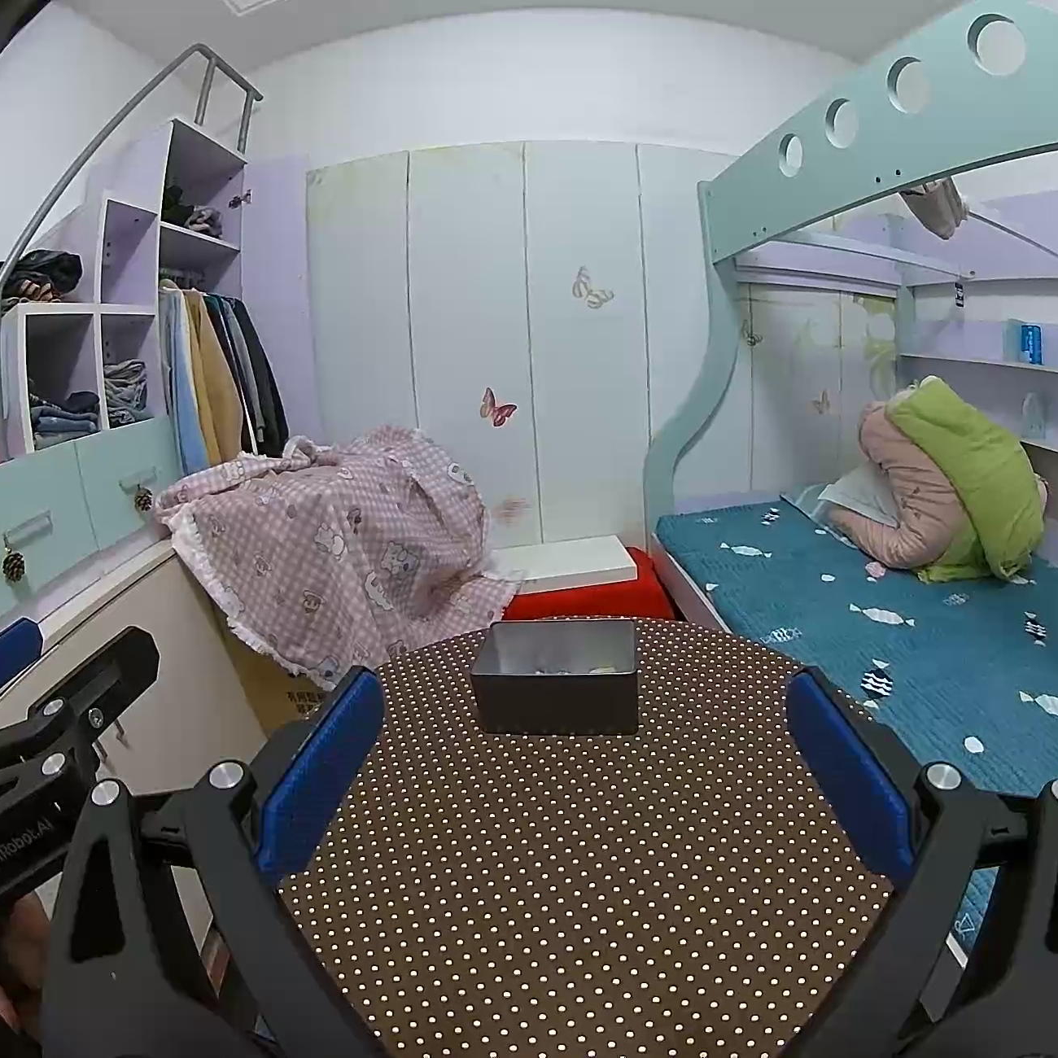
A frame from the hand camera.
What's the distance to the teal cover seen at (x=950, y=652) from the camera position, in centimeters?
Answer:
84.7 centimeters
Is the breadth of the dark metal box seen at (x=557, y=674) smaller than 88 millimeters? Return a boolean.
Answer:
false
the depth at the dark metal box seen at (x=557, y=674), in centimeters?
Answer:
40.1 centimeters
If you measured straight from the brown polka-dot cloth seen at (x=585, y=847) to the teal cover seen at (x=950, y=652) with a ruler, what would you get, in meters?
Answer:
0.961 meters
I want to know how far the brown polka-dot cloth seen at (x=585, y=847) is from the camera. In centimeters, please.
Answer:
30.0 centimeters
